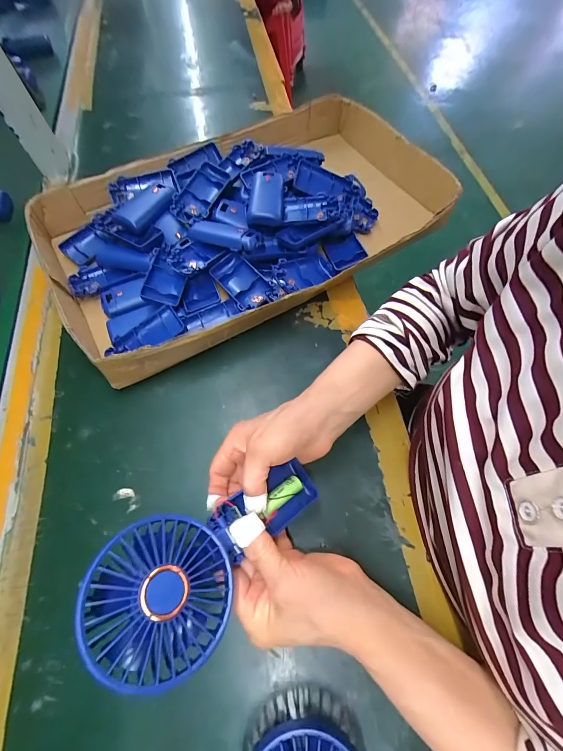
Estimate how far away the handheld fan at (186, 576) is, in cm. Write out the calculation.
Opposite edges: (292, 460), (134, 694)
Physical size ≈ 20.0 cm
Size in the image = √((292 - 134)² + (694 - 460)²) = 282 px
Focal length ≈ 330 px
Distance = focal length · physical size / size in the image = 330 · 20.0 / 282 = 23.4 cm
